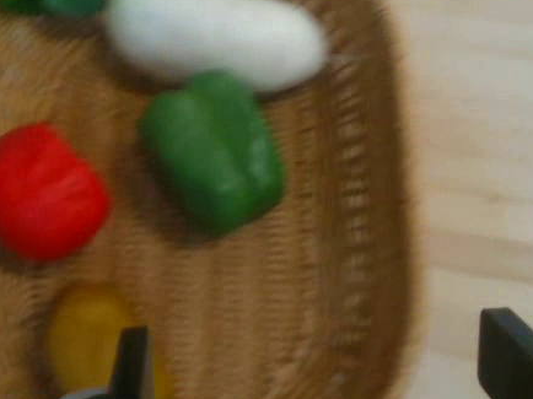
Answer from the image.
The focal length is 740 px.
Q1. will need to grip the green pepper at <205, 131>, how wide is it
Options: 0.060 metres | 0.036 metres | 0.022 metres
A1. 0.060 metres

